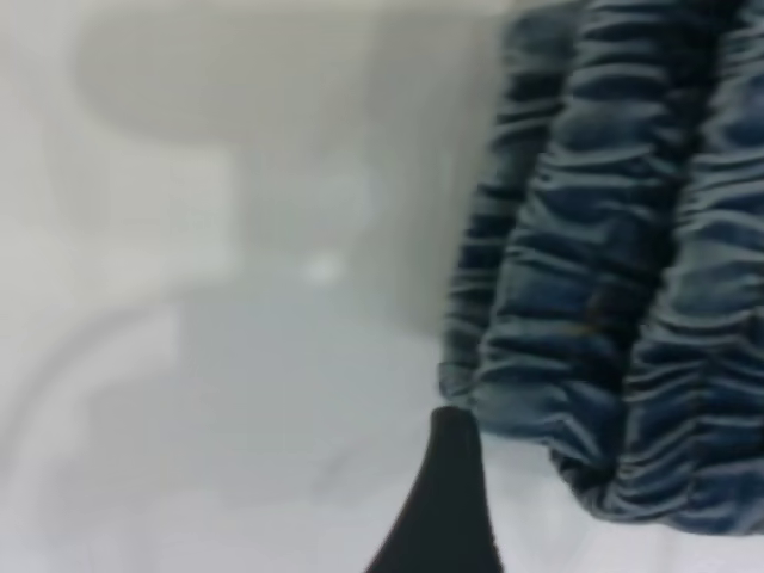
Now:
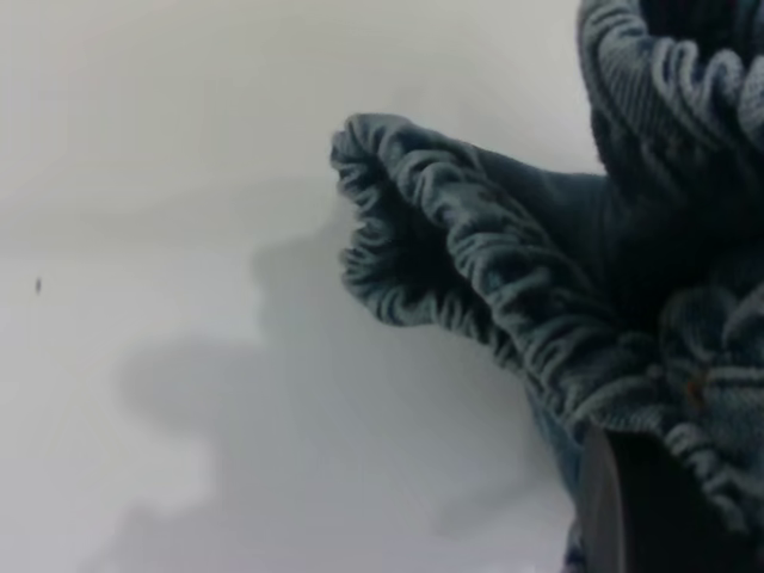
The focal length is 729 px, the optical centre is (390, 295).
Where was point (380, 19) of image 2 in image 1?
out of view
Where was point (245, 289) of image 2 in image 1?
out of view
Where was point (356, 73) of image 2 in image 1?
out of view
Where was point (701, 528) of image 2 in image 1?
on the gripper
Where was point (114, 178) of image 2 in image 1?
out of view
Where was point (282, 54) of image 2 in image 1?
out of view
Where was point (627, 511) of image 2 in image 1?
on the gripper
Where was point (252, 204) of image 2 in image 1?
out of view
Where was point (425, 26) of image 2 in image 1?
out of view
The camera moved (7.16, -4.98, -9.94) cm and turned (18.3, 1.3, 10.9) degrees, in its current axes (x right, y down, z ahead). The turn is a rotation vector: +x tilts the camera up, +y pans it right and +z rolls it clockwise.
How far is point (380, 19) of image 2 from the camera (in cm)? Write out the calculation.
Same point in image 1: out of view, so can't triangulate
Depth: about 40.3 cm
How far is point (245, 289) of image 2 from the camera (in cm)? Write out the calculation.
Same point in image 1: out of view, so can't triangulate
Depth: about 36.8 cm
